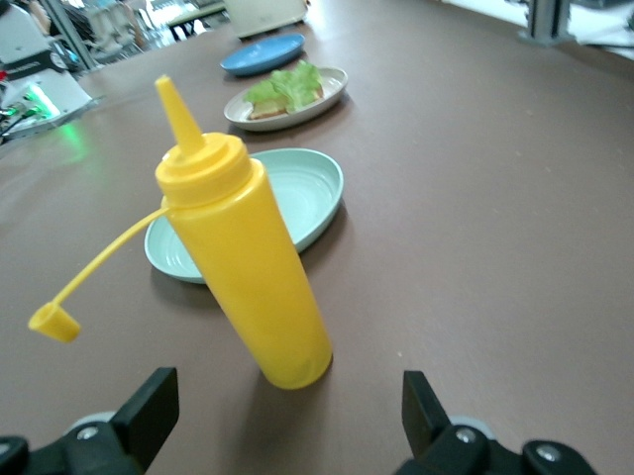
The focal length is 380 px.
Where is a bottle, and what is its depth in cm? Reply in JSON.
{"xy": [219, 200], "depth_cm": 14.9}
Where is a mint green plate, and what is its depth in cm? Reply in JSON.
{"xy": [307, 178], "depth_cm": 40.4}
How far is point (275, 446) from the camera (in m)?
0.209
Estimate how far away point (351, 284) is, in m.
0.287
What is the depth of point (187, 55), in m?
1.210
